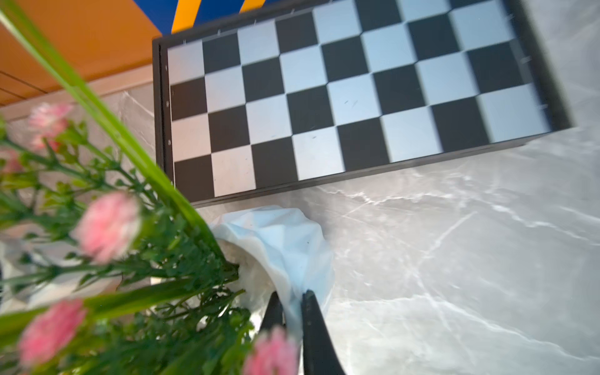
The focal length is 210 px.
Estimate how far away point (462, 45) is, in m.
0.166
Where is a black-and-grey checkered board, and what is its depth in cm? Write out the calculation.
Pixel: (348, 85)
Edges: (171, 122), (521, 50)
Size in the image = √((521 - 171)² + (122 - 50)²) = 357 px
Physical size ≈ 28.9 cm
Depth = focal length × physical size / size in the image = 210 × 28.9 / 357 = 17.0 cm
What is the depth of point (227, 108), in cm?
18.6
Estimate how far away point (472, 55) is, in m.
0.163
